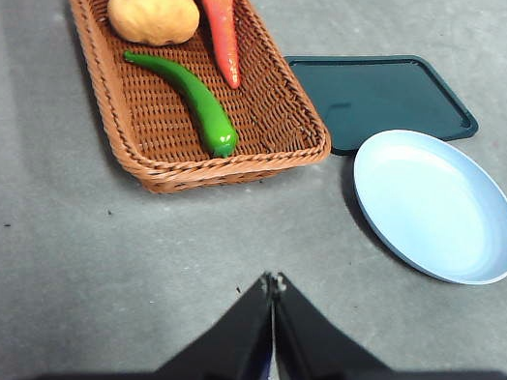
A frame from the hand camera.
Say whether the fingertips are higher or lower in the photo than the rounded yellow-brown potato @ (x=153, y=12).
lower
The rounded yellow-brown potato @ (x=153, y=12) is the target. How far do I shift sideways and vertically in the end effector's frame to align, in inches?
left by 4.7 in; up by 3.6 in
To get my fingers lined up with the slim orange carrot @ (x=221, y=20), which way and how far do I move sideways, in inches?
left by 2.2 in
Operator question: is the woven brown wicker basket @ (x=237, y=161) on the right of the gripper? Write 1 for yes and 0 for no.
0
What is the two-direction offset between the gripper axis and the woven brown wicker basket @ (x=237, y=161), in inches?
left by 1.1 in; down by 1.0 in
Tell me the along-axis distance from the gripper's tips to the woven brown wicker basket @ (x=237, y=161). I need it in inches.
approximately 9.0 in
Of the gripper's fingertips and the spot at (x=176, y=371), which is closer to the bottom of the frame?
the spot at (x=176, y=371)
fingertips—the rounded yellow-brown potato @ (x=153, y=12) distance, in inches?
approximately 15.6 in
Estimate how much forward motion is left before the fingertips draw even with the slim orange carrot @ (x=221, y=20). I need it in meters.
approximately 0.402 m
